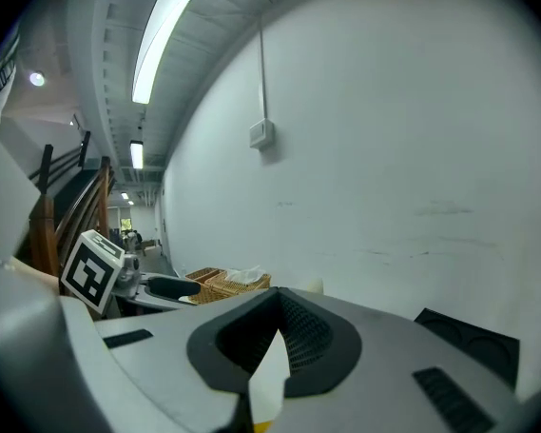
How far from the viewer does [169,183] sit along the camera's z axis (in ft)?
7.62

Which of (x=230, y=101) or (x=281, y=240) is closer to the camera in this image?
(x=281, y=240)

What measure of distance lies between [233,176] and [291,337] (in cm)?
69.5

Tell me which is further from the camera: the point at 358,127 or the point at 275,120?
the point at 275,120

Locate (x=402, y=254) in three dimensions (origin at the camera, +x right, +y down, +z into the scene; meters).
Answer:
(0.287, 0.081, 0.237)

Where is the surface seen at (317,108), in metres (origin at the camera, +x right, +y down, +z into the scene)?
(0.136, -0.325, 0.364)

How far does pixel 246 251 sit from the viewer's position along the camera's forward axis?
24.84 inches

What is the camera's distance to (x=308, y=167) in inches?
15.72

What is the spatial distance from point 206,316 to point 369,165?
385 millimetres

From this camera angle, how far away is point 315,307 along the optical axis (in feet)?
0.24

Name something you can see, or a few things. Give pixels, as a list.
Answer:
- flat black box (472,347)

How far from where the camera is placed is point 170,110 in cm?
173.0

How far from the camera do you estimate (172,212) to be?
2108 millimetres

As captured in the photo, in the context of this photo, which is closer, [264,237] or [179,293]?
[179,293]

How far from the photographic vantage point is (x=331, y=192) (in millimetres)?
356

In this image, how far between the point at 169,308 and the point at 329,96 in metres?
0.57

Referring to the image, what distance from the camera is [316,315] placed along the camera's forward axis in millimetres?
66

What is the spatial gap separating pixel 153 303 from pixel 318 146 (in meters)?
0.48
